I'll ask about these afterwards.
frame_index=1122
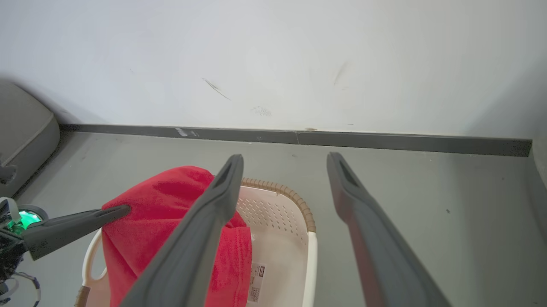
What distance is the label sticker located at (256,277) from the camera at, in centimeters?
33.9
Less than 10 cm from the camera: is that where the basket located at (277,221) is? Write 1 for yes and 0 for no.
0
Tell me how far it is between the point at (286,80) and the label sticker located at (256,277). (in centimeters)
32.9
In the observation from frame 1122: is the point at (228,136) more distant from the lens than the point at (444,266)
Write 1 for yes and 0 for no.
1
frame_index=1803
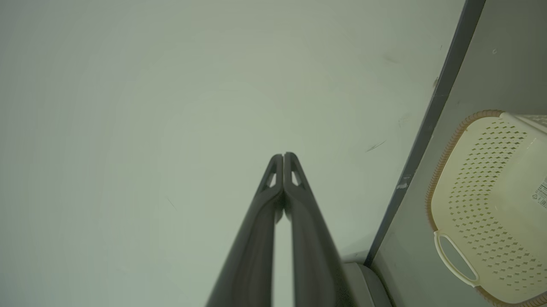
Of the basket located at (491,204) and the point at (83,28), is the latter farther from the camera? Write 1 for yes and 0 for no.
0
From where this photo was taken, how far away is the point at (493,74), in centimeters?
36.6
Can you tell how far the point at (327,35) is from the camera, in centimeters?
40.1
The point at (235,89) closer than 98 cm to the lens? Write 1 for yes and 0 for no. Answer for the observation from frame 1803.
1
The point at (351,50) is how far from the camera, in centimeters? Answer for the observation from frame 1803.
42.3
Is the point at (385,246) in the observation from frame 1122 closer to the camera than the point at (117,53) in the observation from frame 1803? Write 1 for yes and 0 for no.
1
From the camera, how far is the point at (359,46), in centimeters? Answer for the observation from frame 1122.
27.7
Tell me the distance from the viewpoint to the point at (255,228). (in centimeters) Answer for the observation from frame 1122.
38.1
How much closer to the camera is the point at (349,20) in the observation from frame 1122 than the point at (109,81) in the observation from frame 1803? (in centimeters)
12.1
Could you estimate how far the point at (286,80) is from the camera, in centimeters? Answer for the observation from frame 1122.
35.4
